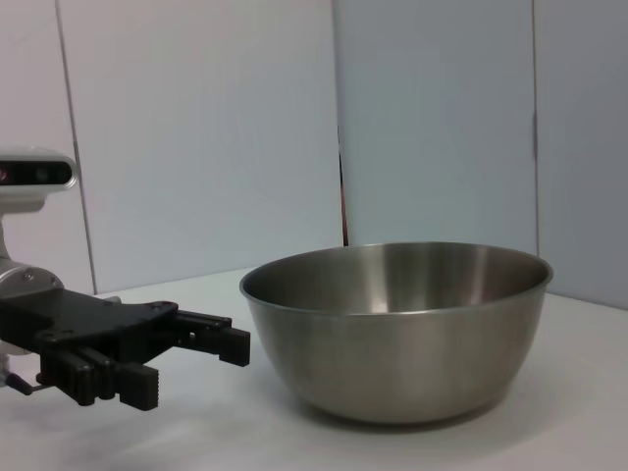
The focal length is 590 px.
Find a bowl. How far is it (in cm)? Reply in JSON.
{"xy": [397, 329], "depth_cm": 33.2}
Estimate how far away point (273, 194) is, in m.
0.93
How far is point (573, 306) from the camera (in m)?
0.62
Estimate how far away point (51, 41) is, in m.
0.75
